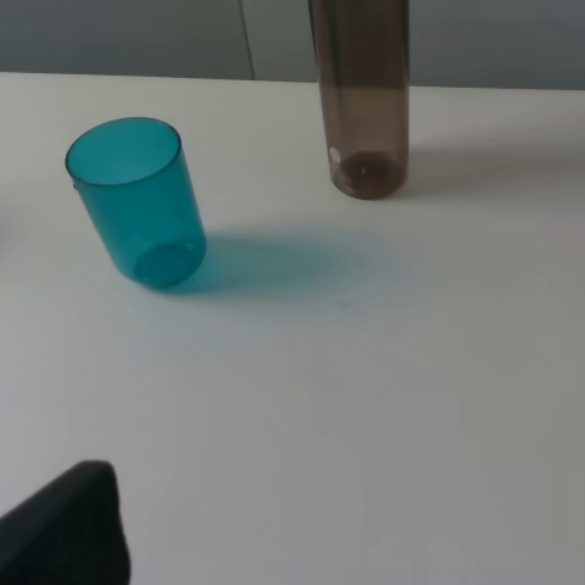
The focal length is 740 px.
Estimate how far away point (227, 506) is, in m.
0.371
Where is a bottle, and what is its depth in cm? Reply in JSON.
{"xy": [361, 35], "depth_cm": 41.9}
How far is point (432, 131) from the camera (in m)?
0.564
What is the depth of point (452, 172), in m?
0.533
